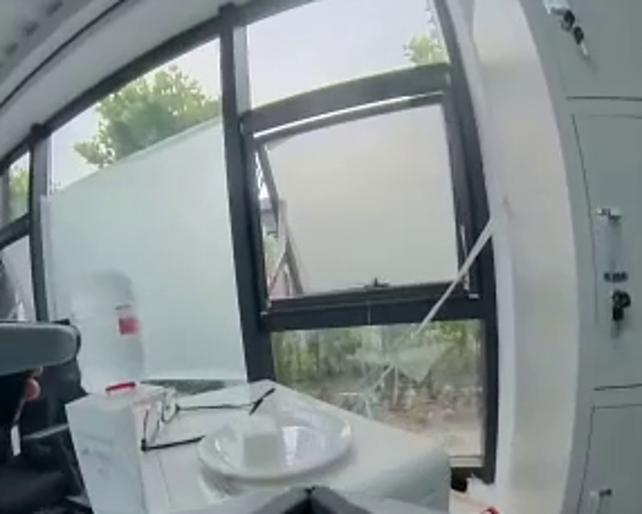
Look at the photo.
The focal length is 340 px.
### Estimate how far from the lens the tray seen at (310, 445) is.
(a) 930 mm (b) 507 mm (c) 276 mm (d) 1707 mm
c

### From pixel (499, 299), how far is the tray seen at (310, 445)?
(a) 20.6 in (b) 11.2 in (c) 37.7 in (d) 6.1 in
c

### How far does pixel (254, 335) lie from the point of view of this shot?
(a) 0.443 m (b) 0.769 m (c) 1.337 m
c

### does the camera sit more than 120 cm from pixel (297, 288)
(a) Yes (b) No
a

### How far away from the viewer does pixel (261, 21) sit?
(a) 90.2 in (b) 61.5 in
b

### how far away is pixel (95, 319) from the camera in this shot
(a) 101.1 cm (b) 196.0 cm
a

